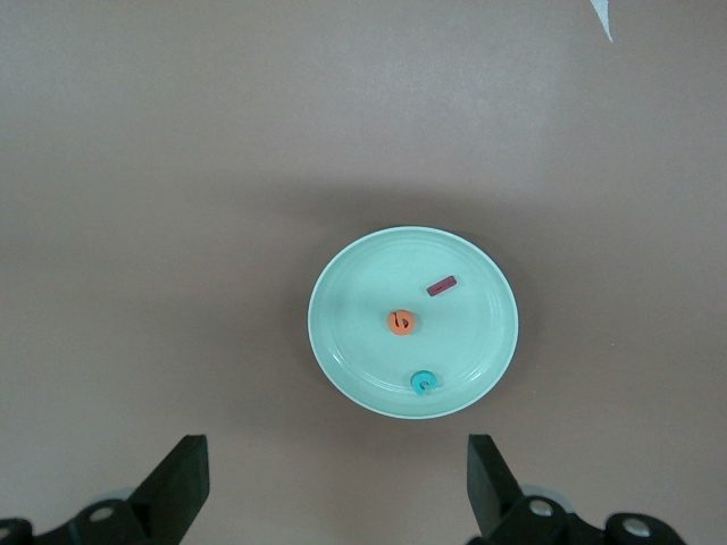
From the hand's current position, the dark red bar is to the right.
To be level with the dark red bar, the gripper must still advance 25.5 centimeters.
